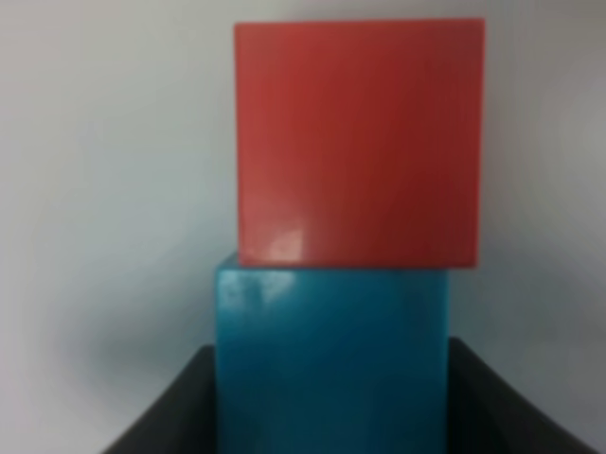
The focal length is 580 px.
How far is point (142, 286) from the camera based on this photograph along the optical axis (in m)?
0.141

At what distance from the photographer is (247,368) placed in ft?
0.343

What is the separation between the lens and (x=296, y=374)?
104 mm

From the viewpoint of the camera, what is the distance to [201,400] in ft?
0.342

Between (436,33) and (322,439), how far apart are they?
0.245 feet

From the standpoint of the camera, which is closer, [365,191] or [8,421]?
[365,191]

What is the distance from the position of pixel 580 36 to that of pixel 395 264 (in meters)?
0.072

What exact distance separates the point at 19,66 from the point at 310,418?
106 millimetres

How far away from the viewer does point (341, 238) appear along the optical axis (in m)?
0.100

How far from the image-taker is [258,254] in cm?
10.1

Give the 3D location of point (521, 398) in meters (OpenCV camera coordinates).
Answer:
(0.039, 0.031, 0.105)

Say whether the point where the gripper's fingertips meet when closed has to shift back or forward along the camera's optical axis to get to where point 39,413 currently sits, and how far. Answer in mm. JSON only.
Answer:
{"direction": "forward", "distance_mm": 25}

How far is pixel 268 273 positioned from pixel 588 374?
84 mm

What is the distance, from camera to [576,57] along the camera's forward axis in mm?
129

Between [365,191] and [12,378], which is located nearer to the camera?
[365,191]

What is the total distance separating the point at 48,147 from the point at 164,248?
1.44 inches

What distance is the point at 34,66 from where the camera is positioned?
138 mm

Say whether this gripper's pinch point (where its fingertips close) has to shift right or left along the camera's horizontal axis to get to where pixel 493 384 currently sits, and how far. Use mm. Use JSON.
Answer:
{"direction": "right", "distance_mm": 33}

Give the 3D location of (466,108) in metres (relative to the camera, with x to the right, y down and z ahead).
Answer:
(0.028, -0.021, 0.100)

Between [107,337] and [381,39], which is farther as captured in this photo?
[107,337]

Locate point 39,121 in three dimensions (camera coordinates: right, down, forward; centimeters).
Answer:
(-6.3, -2.5, 13.9)

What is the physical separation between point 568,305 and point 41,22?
140 mm

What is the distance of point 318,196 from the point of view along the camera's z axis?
0.325ft

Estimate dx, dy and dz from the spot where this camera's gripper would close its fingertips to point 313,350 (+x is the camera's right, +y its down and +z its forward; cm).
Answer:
(-0.1, -0.8, -1.7)

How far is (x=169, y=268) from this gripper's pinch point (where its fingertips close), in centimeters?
4.5
